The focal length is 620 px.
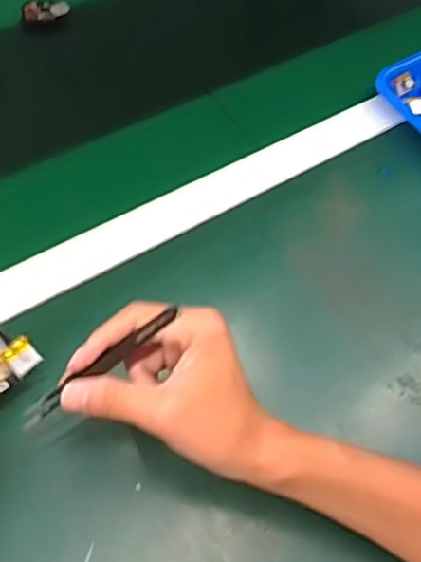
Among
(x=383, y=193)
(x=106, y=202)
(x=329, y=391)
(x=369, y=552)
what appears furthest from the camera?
(x=106, y=202)

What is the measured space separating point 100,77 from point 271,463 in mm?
1015

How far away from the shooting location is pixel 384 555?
436mm

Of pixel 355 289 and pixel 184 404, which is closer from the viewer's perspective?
pixel 184 404

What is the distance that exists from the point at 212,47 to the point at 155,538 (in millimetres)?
1557

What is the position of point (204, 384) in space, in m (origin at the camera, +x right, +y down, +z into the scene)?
(-0.004, 0.058, 0.393)

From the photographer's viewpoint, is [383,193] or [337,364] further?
[383,193]

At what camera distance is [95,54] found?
1215 millimetres

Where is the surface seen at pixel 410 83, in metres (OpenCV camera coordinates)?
(0.204, -0.201, 0.614)

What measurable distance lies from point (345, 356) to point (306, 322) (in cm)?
3.8

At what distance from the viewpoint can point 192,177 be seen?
2.154ft

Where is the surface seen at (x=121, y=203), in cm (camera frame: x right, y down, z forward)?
(-9.4, -8.3, 65.2)

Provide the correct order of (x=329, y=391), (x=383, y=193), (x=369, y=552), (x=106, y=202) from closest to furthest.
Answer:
(x=369, y=552) < (x=329, y=391) < (x=383, y=193) < (x=106, y=202)

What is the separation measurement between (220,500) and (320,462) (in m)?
0.088

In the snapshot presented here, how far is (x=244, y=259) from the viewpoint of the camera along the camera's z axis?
1.763ft

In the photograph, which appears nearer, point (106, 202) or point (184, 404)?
point (184, 404)

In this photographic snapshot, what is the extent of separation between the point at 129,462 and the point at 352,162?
324 millimetres

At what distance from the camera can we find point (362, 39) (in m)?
1.063

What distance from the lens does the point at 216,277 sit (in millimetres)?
532

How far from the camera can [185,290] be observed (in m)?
0.527

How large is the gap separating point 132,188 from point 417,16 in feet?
2.143

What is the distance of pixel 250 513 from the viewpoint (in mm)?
452

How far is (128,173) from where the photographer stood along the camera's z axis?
2.108 feet
